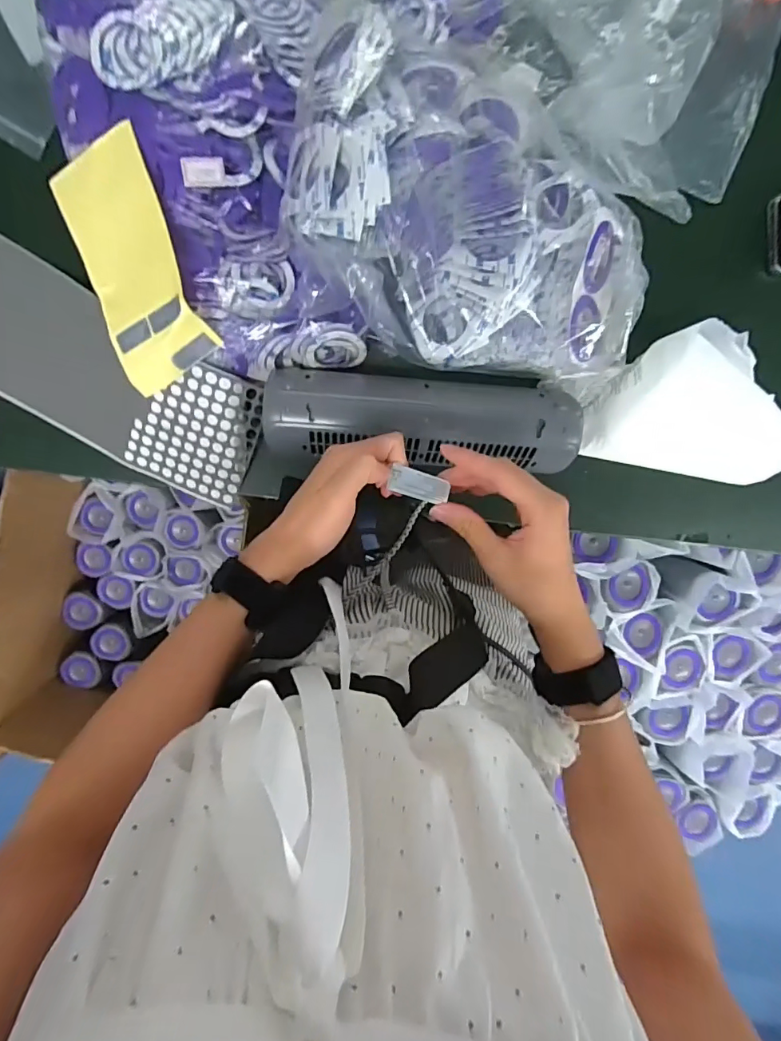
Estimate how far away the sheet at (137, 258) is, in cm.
45.2
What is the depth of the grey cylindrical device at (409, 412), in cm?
49.2
